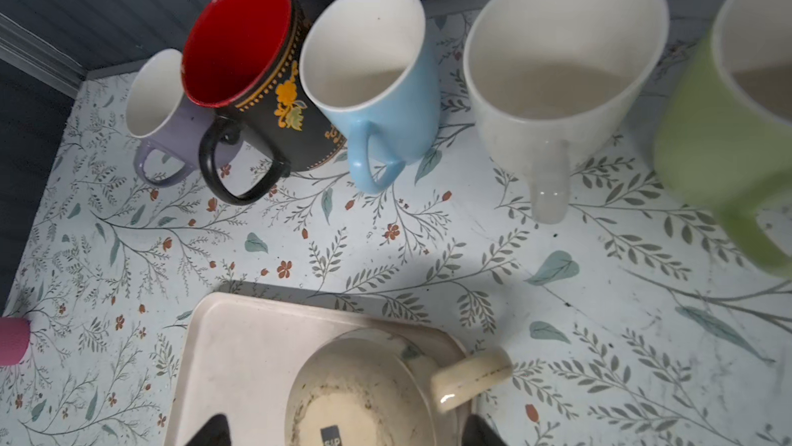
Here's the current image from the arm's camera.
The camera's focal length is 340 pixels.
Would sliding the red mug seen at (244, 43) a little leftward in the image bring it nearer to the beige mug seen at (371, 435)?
no
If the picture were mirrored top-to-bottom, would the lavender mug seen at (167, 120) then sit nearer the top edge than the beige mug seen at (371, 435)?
no
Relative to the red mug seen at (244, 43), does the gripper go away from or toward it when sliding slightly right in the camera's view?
away from
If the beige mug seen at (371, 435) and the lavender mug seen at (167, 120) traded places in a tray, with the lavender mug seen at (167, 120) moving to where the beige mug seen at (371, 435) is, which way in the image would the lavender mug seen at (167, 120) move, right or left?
right
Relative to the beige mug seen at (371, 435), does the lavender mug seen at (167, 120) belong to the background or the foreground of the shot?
the background
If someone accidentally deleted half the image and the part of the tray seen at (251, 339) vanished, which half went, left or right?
left
